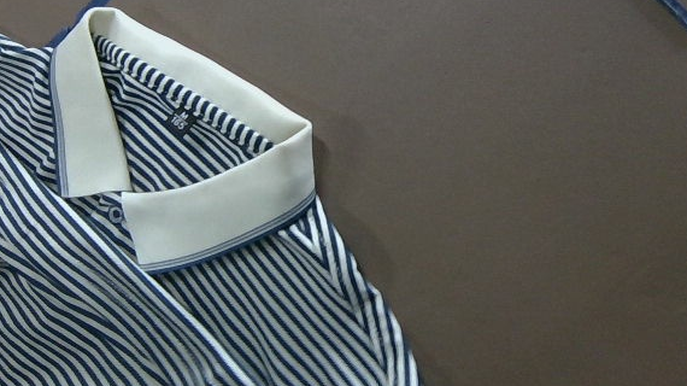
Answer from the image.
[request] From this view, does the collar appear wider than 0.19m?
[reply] no
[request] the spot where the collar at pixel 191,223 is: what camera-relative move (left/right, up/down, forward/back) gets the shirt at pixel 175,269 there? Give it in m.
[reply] 0.010 right, 0.026 up, 0.003 back
